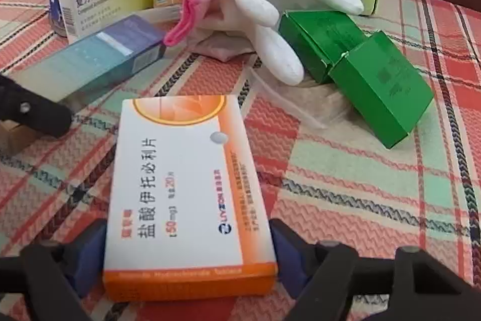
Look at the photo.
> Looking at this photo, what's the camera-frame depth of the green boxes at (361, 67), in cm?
Depth: 20.7 centimetres.
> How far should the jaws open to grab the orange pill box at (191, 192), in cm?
5.9 centimetres, roughly.
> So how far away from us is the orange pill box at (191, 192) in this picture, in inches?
Roughly 5.6 inches.
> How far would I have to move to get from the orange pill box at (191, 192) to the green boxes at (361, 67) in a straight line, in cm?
roughly 13.8 centimetres
